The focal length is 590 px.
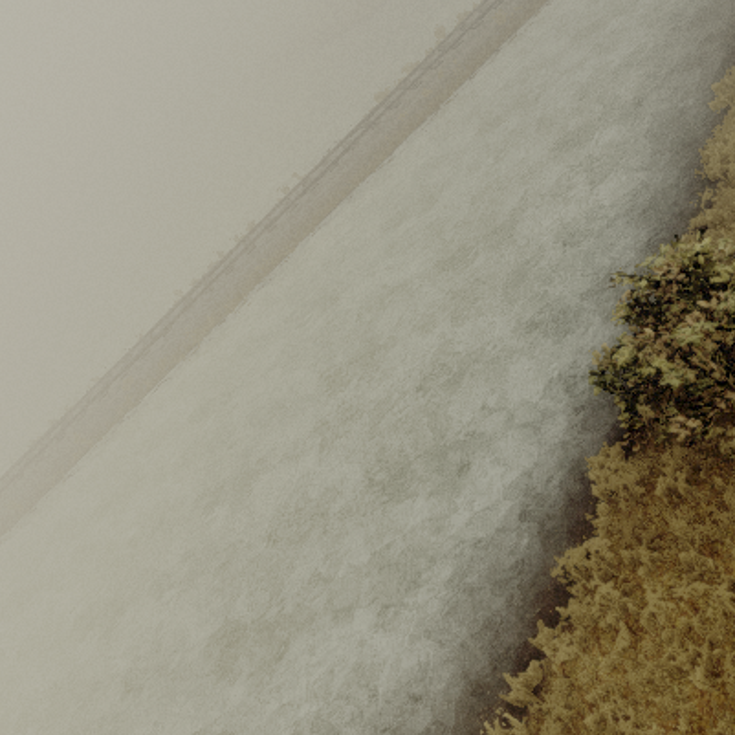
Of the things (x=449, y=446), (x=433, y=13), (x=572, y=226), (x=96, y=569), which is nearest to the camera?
(x=449, y=446)

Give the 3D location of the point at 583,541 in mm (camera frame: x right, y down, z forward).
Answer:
(3374, 2631, 9458)

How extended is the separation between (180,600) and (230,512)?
239 cm

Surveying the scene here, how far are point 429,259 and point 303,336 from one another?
556cm

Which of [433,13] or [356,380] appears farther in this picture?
[433,13]

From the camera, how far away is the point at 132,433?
2681cm

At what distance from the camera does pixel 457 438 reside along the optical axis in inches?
507

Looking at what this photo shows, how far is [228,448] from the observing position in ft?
64.9

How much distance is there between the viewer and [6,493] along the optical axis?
29.5 metres

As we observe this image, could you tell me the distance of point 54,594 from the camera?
73.2 feet

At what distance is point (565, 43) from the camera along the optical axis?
20.8m

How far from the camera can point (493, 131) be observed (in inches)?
806

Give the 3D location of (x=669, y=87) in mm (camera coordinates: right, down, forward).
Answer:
(8231, -7626, 14733)

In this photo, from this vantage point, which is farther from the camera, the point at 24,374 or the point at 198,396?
the point at 24,374

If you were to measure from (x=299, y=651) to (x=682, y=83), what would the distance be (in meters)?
16.4

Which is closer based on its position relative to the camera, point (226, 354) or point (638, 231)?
point (638, 231)

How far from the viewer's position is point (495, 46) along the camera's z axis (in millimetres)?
24942

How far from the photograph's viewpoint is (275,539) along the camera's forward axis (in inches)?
598

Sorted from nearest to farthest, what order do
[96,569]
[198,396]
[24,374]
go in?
[96,569] < [198,396] < [24,374]

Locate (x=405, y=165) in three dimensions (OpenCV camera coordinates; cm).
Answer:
(167, -872, 2416)
